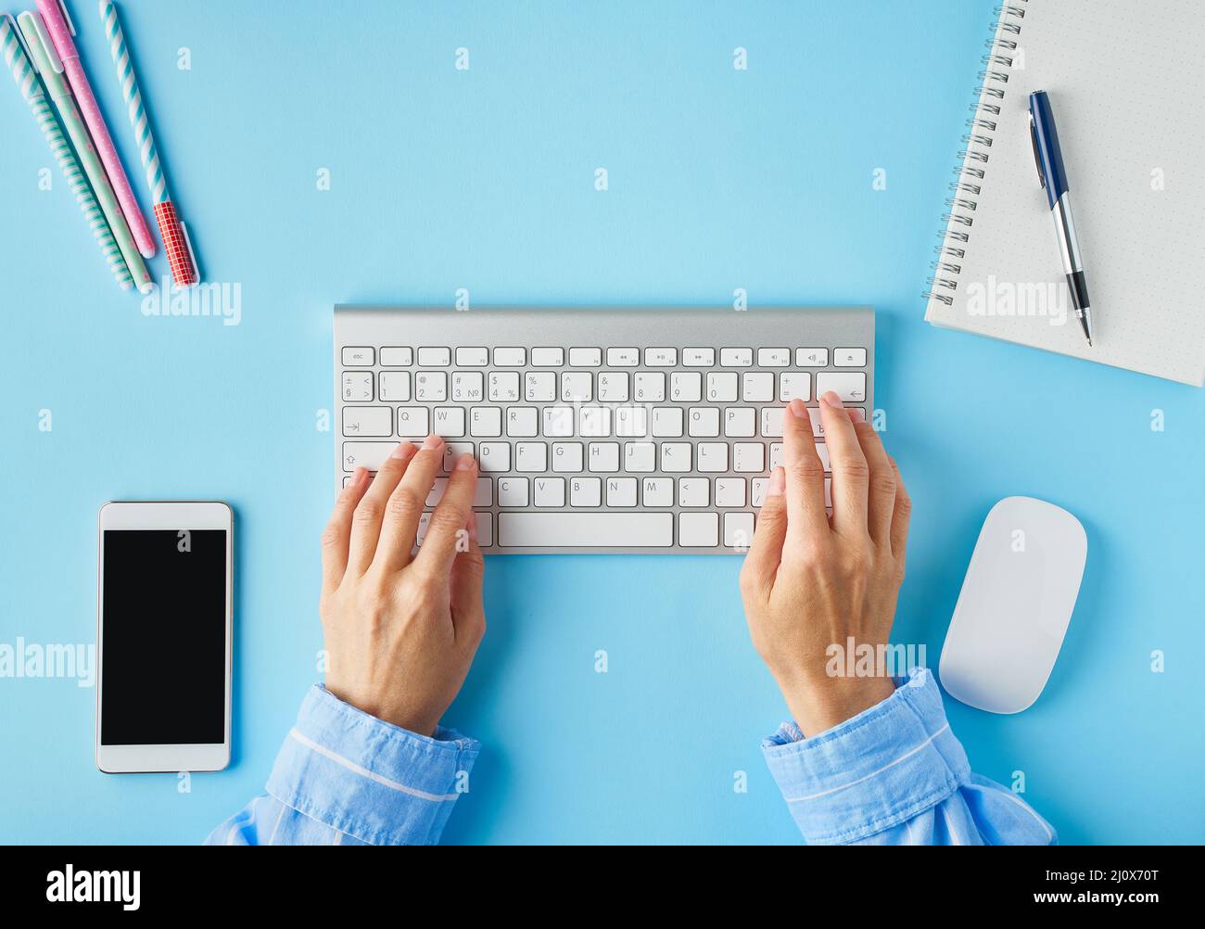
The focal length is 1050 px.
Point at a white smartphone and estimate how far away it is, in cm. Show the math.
Location: (164, 638)
Edge pixels: (161, 770), (167, 502)
Span in the image = √((167 − 161)² + (770 − 502)²) = 268 px
Real span ≈ 14.0 cm
Distance from the camera = focal length × real span / span in the image = 1050 × 14.0 / 268 = 54.9 cm
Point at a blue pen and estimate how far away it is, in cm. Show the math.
Location: (1059, 201)
Edge pixels: (1036, 91), (1089, 344)
Span in the image = √((1089 − 1036)² + (344 − 91)²) = 258 px
Real span ≈ 13.2 cm
Distance from the camera = focal length × real span / span in the image = 1050 × 13.2 / 258 = 53.7 cm
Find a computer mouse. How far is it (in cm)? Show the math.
Location: (1015, 605)
Edge pixels: (979, 708), (1048, 503)
Span in the image = √((1048 − 979)² + (708 − 503)²) = 216 px
Real span ≈ 11.3 cm
Distance from the camera = focal length × real span / span in the image = 1050 × 11.3 / 216 = 54.9 cm
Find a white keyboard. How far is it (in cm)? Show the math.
Location: (595, 411)
Edge pixels: (338, 411), (870, 407)
Span in the image = √((870 − 338)² + (411 − 407)²) = 532 px
Real span ≈ 27.5 cm
Distance from the camera = focal length × real span / span in the image = 1050 × 27.5 / 532 = 54.3 cm
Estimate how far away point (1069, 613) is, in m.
0.545
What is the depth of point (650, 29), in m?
0.552
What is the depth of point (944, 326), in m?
0.554
